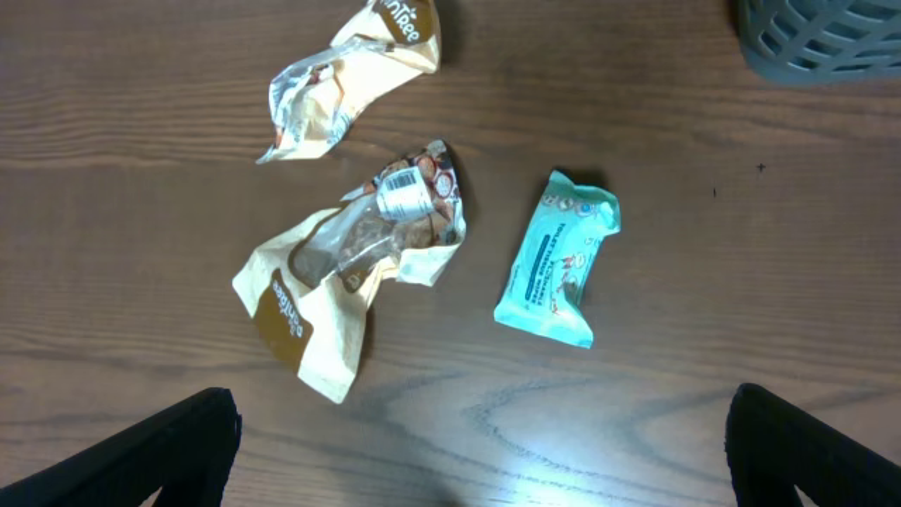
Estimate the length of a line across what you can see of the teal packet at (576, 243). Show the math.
Actual size ≈ 11.2 cm
Endpoints: (540, 334), (598, 189)
Apparent size = √((598 - 540)² + (334 - 189)²) = 156 px
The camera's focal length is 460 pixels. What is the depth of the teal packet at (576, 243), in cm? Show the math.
Depth = focal length × actual size / apparent size = 460 × 11.2 / 156 = 33.0 cm
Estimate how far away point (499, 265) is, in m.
0.37
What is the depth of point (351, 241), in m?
0.35
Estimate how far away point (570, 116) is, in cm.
37.4
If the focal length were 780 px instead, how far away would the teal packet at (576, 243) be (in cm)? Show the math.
Depth = focal length × actual size / apparent size = 780 × 11.2 / 156 = 56.0 cm
